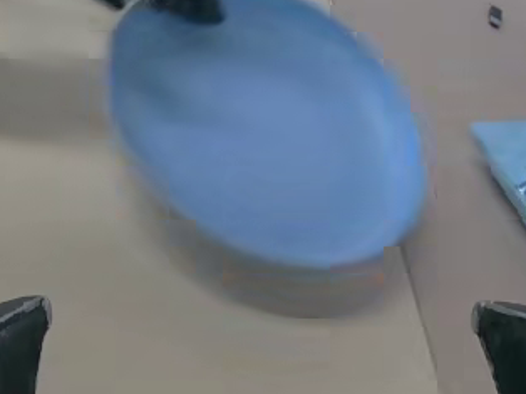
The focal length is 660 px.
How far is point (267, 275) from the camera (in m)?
0.353
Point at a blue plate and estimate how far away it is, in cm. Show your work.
Pixel: (275, 146)
Edge pixels: (123, 17), (408, 229)
Span in pixels = sqrt((408 - 123)**2 + (229 - 17)**2) = 355 px
True span ~ 20.0 cm
Depth = focal length * true span / span in pixels = 660 * 20.0 / 355 = 37.2 cm
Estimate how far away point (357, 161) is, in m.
0.406
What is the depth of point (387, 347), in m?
0.354
